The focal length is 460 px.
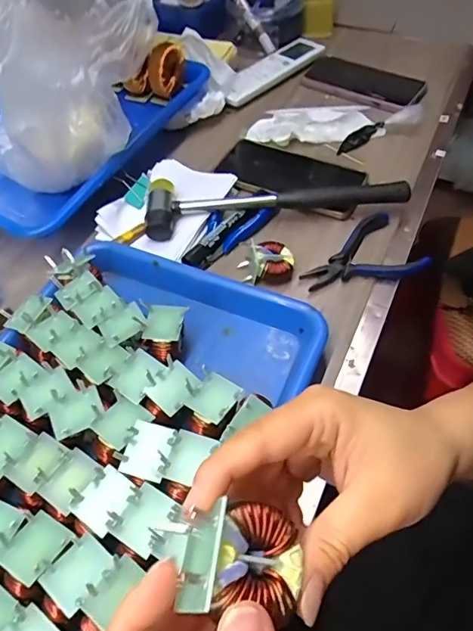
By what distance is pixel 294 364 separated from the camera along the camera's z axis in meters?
0.377

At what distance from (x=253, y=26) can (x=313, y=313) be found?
1.704 feet

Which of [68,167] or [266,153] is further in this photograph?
[266,153]

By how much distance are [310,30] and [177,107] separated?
0.324m

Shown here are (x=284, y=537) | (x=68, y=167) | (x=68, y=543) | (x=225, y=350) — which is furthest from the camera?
(x=68, y=167)

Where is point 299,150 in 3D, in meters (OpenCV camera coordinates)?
(0.076, -0.198, 0.549)

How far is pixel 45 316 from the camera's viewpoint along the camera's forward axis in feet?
1.233

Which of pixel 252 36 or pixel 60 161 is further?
pixel 252 36

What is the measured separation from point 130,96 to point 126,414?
42.9 centimetres

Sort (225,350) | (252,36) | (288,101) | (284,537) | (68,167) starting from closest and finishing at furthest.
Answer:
(284,537) < (225,350) < (68,167) < (288,101) < (252,36)

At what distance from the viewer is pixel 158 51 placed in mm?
535

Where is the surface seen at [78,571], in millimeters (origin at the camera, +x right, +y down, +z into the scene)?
(-91, 148, 264)

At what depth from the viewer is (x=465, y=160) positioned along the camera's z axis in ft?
4.484

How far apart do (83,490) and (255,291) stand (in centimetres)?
20.4

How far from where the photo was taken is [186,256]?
0.432m

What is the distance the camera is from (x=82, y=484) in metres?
0.294

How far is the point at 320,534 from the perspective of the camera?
7.18 inches

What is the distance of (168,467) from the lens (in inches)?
11.69

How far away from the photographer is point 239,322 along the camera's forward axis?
1.344ft

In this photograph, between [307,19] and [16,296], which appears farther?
[307,19]

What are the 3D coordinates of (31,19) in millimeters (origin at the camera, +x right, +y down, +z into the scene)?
(-162, -234, 361)

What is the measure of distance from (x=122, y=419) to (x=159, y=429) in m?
0.028

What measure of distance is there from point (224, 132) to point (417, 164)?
257 millimetres
